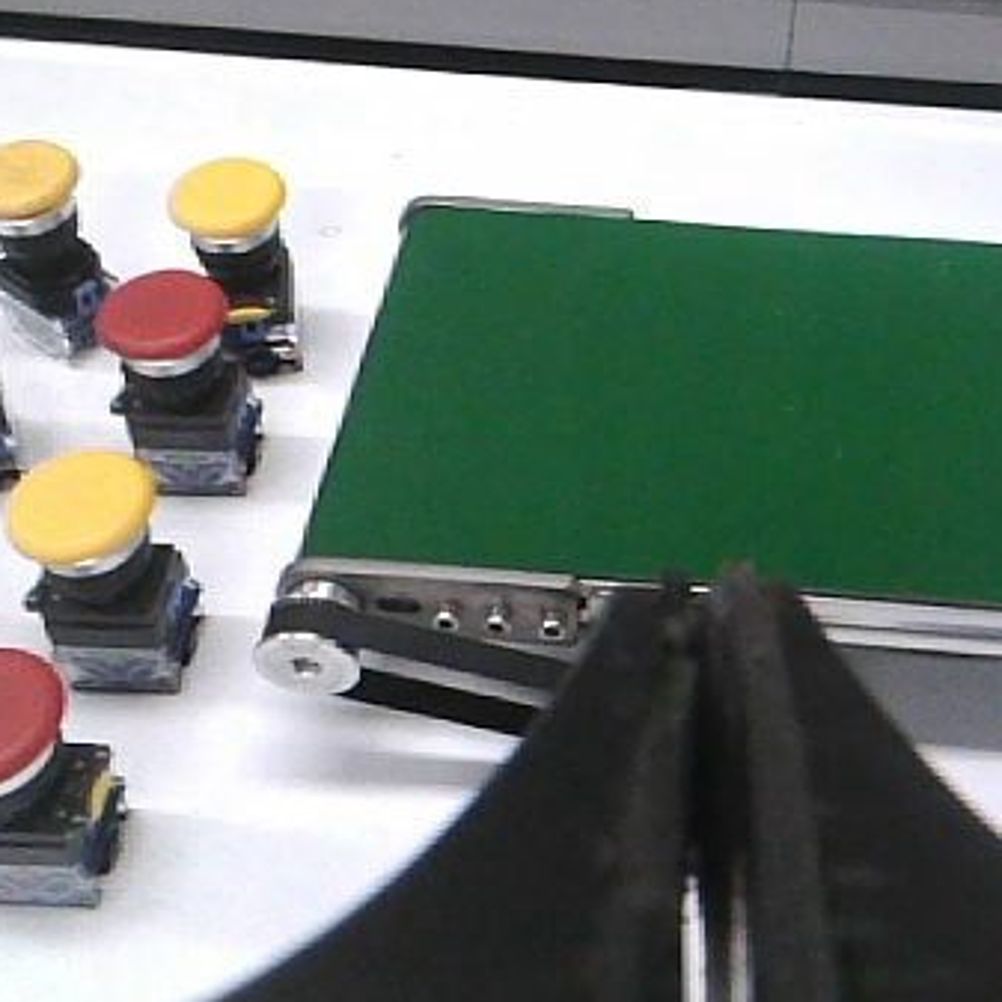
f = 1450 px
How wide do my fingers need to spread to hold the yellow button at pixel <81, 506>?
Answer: 3.8 cm
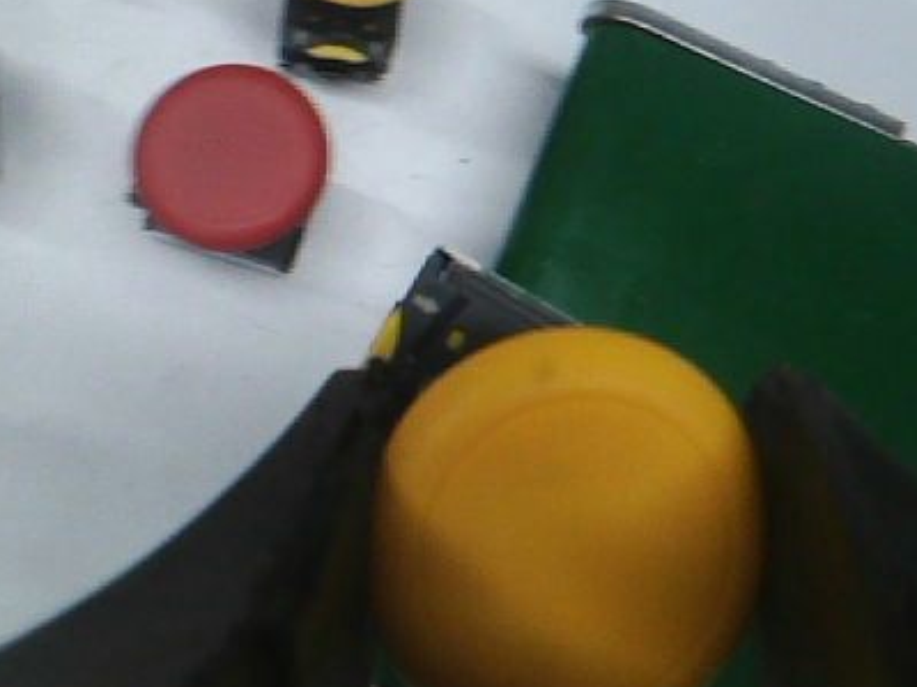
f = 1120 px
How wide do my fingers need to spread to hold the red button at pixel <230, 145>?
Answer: 3.7 cm
